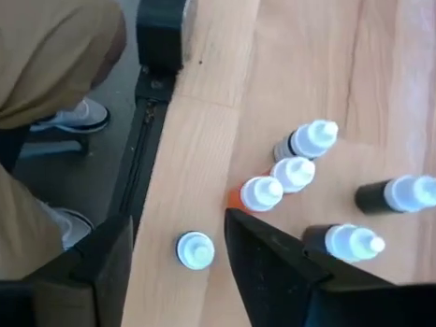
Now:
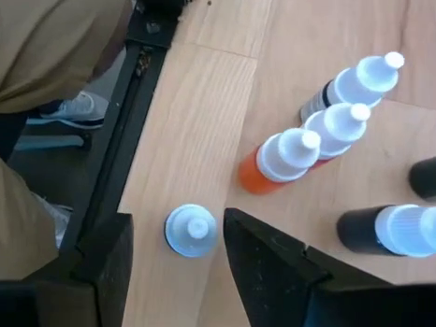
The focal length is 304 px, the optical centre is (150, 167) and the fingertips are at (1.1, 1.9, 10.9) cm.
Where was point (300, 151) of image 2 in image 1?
[269, 195]
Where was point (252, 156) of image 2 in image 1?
[237, 191]
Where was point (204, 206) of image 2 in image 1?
[204, 232]
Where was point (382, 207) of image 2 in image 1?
[331, 225]
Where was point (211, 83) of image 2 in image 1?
[205, 129]
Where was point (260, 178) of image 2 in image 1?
[243, 207]
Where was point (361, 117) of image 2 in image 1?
[309, 171]
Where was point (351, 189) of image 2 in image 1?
[312, 209]
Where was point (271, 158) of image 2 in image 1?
[250, 197]
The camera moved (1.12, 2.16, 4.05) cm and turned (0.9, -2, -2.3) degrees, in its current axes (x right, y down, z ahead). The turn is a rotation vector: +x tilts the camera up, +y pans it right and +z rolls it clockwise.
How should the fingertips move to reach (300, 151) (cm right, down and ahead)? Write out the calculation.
Match in image 1: (269, 195)
Lens distortion: small
Without the rotation = (269, 195) rotated by (-0.9, 2, 2.3) degrees = (280, 205)
Shift in y = 205 - 151 = 54 px
Pixels from centre = 205 - 167 = 38 px
Depth = (focal length * move down - pixels from centre * move ahead) / shift = (304 * 2.16 - 38 * 4.05) / 54 = (656.64 - 153.9) / 54 = 502.74 / 54 = 9.3 cm
Right of the camera = (x - centre x) * depth / focal length = (300 - 150) * 9.3 / 304 = 4.6 cm
Down from the camera = (y - centre y) * depth / focal length = (151 - 167) * 9.3 / 304 = -0.5 cm
From the fingertips = (right, down, depth) - fingertips = (4.6, -0.5, 9.3) - (1.1, 1.9, 10.9) = (3.5, -2.4, -1.6) cm
Between the fingers? no
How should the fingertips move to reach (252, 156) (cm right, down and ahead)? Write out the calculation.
Match in image 1: (237, 191)
Lens distortion: small
Without the rotation = (237, 191) rotated by (-0.9, 2, 2.3) degrees = (248, 200)
Shift in y = 200 - 156 = 44 px
Pixels from centre = 200 - 167 = 33 px
Depth = (focal length * move down - pixels from centre * move ahead) / shift = (304 * 2.16 - 33 * 4.05) / 44 = (656.64 - 133.65) / 44 = 522.99 / 44 = 11.9 cm
Right of the camera = (x - centre x) * depth / focal length = (252 - 150) * 11.9 / 304 = 4.0 cm
Down from the camera = (y - centre y) * depth / focal length = (156 - 167) * 11.9 / 304 = -0.4 cm
From the fingertips = (right, down, depth) - fingertips = (4.0, -0.4, 11.9) - (1.1, 1.9, 10.9) = (2.9, -2.3, 1.0) cm
Between the fingers? no
